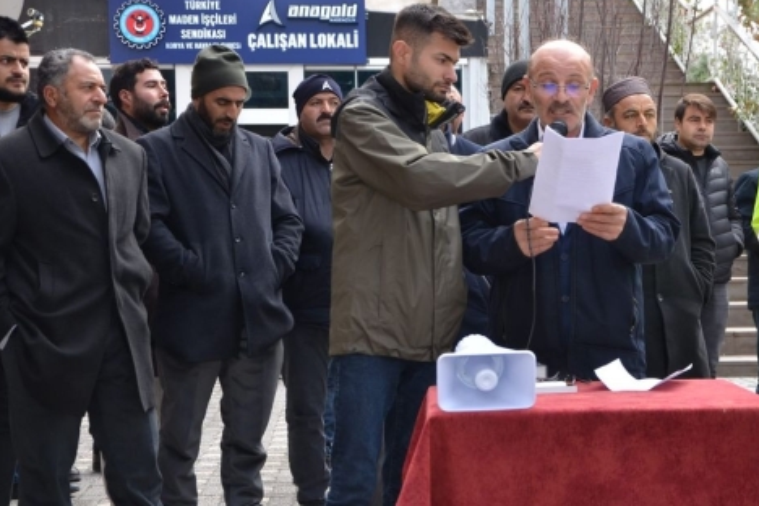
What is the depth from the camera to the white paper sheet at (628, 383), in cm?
544.5
